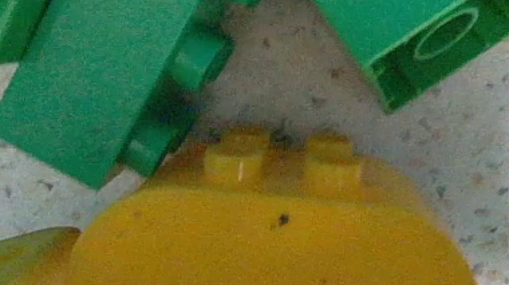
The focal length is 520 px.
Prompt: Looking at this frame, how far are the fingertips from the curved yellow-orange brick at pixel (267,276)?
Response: The straight-line distance between the gripper tips and the curved yellow-orange brick at pixel (267,276) is 1.7 cm.

